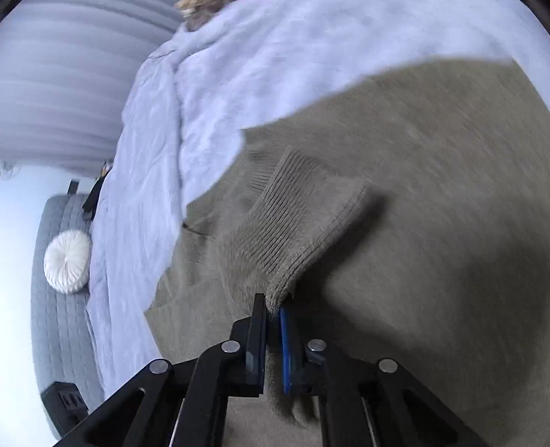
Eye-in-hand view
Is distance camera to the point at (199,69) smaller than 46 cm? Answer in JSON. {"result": true}
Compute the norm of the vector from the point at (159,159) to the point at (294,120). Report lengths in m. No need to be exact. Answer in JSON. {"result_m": 0.32}
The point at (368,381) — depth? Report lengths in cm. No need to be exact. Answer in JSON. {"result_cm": 6}
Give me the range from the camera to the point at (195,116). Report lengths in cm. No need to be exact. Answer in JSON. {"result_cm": 34}
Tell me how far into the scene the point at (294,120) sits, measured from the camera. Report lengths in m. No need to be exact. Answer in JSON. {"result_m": 0.17}
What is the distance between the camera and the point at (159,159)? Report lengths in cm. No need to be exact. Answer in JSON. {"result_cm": 39}
